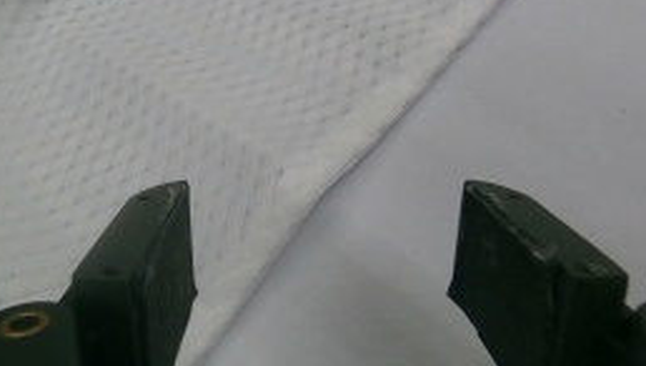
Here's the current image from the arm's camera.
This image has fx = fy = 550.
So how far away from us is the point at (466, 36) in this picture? 17.7 cm
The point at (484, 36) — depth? 17.9 cm
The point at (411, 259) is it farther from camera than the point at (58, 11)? no
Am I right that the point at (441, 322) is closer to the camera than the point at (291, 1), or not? yes
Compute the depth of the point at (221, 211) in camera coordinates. 15.1 cm
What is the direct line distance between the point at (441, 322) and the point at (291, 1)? 12.0 cm
